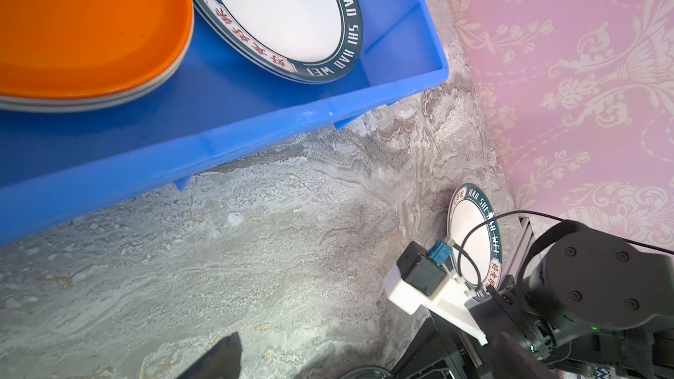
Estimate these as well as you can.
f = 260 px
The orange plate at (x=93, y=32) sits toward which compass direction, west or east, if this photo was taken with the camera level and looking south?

east

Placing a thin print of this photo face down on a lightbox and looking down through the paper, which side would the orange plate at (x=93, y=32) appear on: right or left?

right

